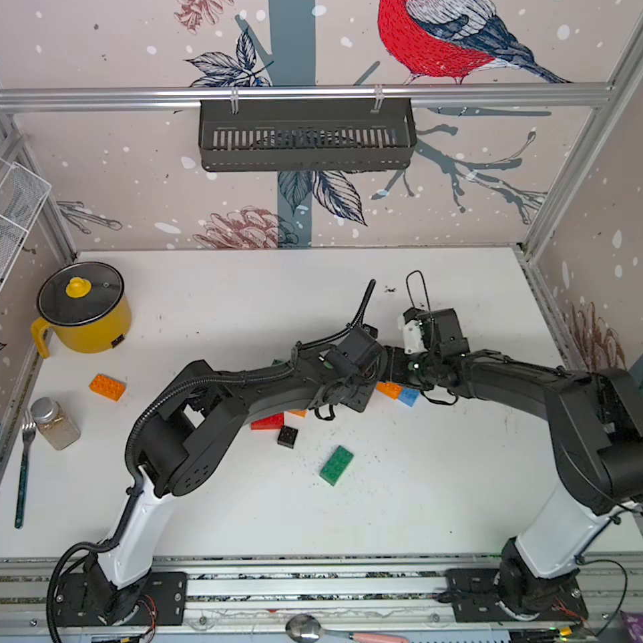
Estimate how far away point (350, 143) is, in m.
1.068
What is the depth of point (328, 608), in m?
0.743
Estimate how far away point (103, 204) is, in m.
1.166
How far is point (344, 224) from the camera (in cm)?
122.5
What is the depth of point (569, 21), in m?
0.857
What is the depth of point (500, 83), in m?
0.945
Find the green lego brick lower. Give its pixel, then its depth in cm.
(333, 468), 86.7 cm
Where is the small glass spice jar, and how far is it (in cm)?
(51, 417), 83.5 cm
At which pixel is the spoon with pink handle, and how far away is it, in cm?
(304, 629), 73.4 cm
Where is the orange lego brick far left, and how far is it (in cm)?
(107, 386), 97.2 cm
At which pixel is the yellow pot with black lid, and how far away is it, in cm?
(85, 306), 98.1 cm
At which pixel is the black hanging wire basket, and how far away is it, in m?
(273, 134), 1.078 m
